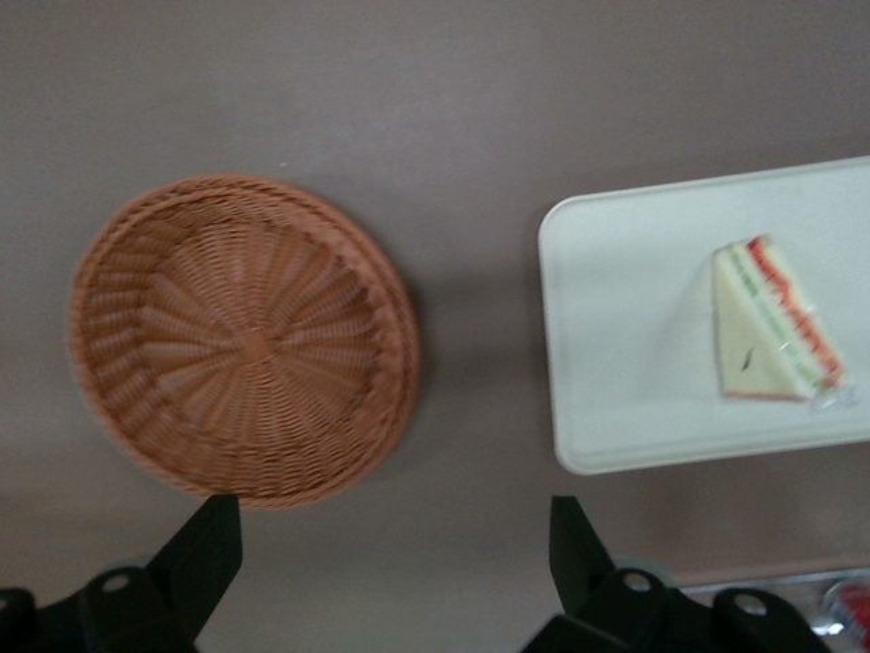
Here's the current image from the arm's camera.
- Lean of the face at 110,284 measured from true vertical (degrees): 29
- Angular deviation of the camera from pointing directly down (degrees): 15
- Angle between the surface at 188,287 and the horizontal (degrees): 3
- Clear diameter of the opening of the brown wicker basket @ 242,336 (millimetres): 272
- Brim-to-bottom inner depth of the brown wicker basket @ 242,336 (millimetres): 45
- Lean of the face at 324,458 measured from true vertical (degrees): 34
